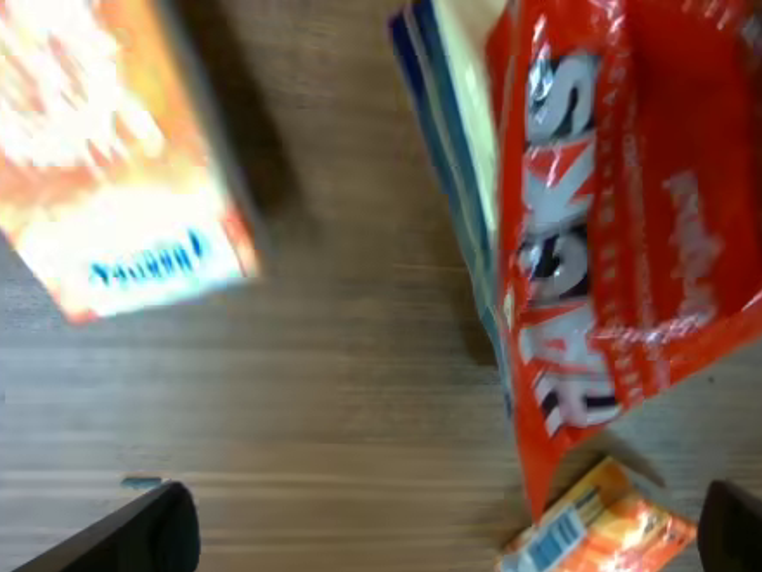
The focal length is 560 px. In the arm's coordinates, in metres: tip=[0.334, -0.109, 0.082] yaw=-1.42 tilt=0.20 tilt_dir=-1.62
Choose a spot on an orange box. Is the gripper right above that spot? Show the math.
Orange box: at (608, 538)
Where the gripper would land: (388, 279)
Gap right in the picture ~ 0.079 m
Gap up in the picture ~ -0.106 m
Picture right, in the arm's axes = (cos(yaw), sin(yaw)) = (cos(-1.42), sin(-1.42)) = (0.150, -0.989)
Picture up, in the arm's axes = (-sin(yaw), cos(yaw)) = (0.989, 0.150)
Move = gap right * picture right + gap up * picture up = 0.079 * (0.150, -0.989) + (-0.106) * (0.989, 0.150) = (-0.093, -0.094) m
Goal = tip + move = (0.334, -0.109) + (-0.093, -0.094) = (0.241, -0.203) m
Length of the move = sqrt((-0.093)**2 + (-0.094)**2) = 0.132 m
Lined up (within 0.02 m)? 0.132 >= 0.02, so no
